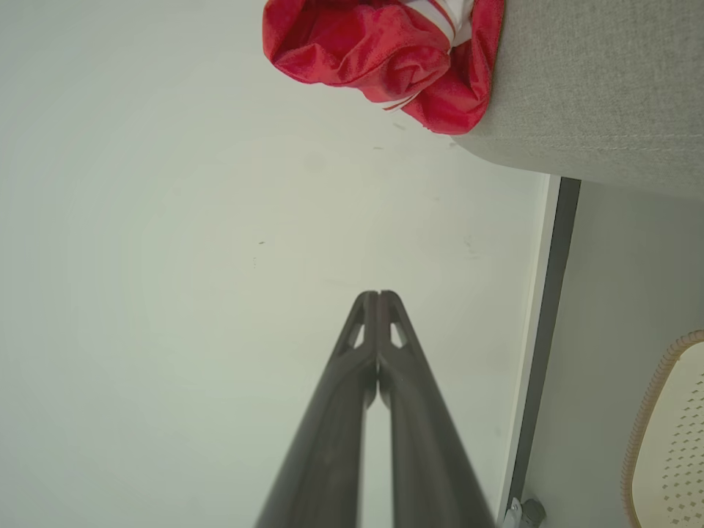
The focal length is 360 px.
**Question:** From the camera's point of view, which is nearer: the spot at pixel (25, 108) or the spot at pixel (540, 275)? Answer in a sentence.
**Answer:** Depth-wise, of the spot at pixel (25, 108) and the spot at pixel (540, 275), the nearer is the spot at pixel (25, 108).

**Question:** How far off is the spot at pixel (240, 47) from whoever took this picture? A rough figure will do. Answer in a sentence.
**Answer:** The estimated depth of the spot at pixel (240, 47) from the camera is 0.55 metres.

**Question:** Could you check which is nearer to the camera, the spot at pixel (632, 228) or the spot at pixel (27, 197)? Answer in a sentence.
**Answer:** In the depth comparison of the spot at pixel (632, 228) and the spot at pixel (27, 197), the closer one is the spot at pixel (632, 228).

**Question:** please estimate depth for the spot at pixel (231, 29)
A rough figure will do. Answer in a sentence.
**Answer:** The spot at pixel (231, 29) is at a depth of 0.54 metres.

**Question:** At what distance from the camera does the spot at pixel (39, 38) appear? A rough figure will do. Answer in a sentence.
**Answer:** Seen from the camera, the spot at pixel (39, 38) lies at a depth of 0.53 metres.

